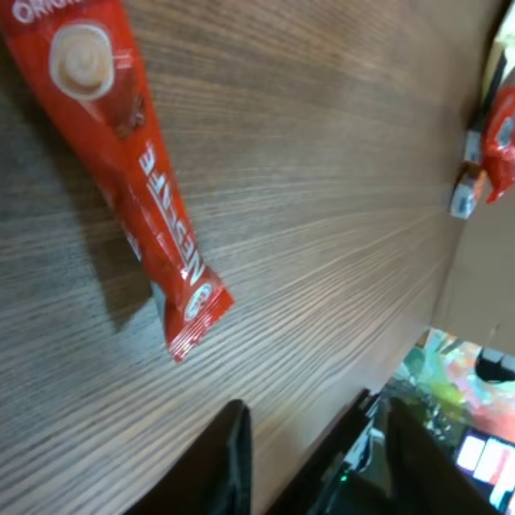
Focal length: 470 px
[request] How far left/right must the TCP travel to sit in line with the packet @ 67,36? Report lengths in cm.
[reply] left 5.4
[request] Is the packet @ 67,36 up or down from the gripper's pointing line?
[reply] up
